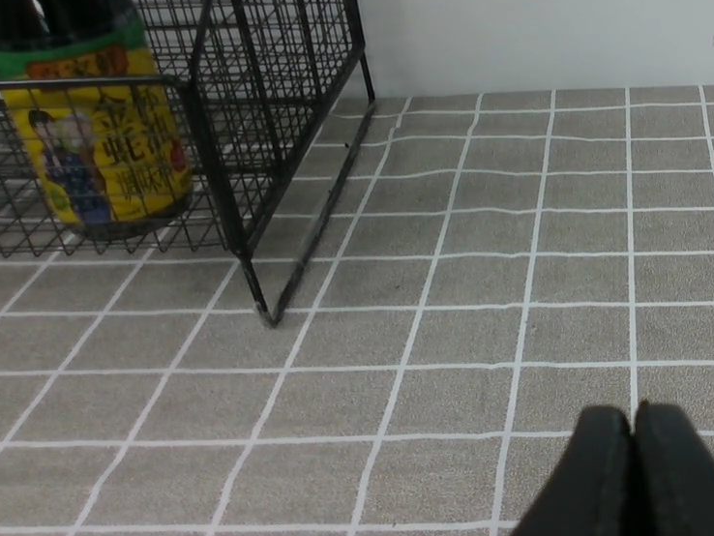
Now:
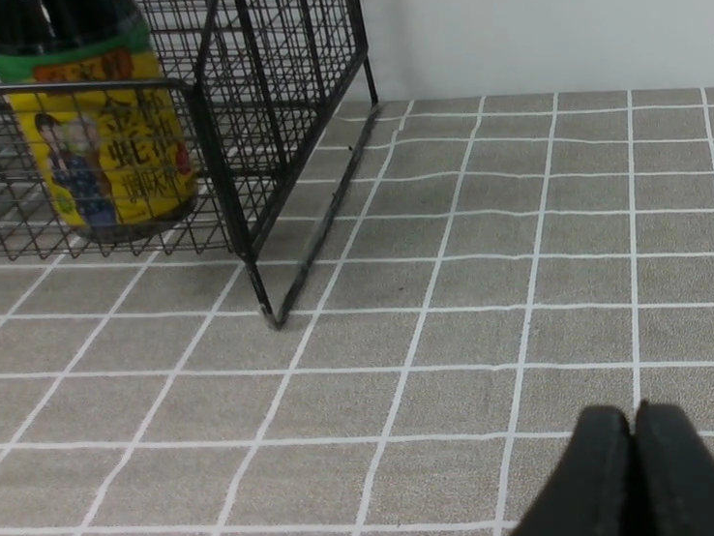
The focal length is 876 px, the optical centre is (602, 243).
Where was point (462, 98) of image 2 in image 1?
[460, 95]
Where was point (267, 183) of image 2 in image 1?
[262, 180]
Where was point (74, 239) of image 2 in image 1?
[68, 236]
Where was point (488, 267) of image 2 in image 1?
[484, 265]
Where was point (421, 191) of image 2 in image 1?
[418, 188]
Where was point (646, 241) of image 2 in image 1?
[644, 239]
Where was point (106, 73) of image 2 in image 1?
[101, 69]
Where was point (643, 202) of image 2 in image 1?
[641, 200]
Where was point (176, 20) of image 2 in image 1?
[171, 17]
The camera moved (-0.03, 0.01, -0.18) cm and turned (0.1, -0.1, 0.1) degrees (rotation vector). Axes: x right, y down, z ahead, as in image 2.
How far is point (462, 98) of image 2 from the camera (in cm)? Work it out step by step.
Same point in image 1: (460, 95)
Lens distortion: small
With the camera's turn undone = (460, 95) rotated by (-0.1, 0.1, -0.1) degrees = (461, 97)
Shift in x = 461 − 462 = -1 px, too small to triangulate
Estimated depth ≈ 58.9 cm
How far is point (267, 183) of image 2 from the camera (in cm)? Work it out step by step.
Same point in image 1: (262, 180)
Lens distortion: small
With the camera's turn undone = (262, 180) rotated by (-0.1, 0.1, -0.1) degrees = (264, 182)
Shift in x = 264 − 267 = -3 px, too small to triangulate
Estimated depth ≈ 46.5 cm
